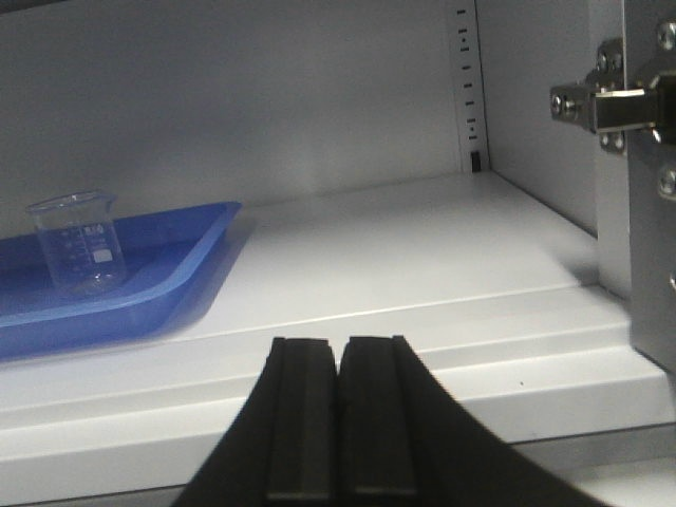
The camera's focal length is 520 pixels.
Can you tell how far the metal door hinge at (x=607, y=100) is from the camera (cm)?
19.2 cm

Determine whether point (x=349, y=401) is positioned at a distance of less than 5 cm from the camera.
No

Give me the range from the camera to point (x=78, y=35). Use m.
0.595 m

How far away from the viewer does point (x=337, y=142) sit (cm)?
62.5 cm

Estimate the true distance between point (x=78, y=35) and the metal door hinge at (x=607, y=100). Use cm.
58.9 cm

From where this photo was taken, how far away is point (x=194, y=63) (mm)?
603 mm

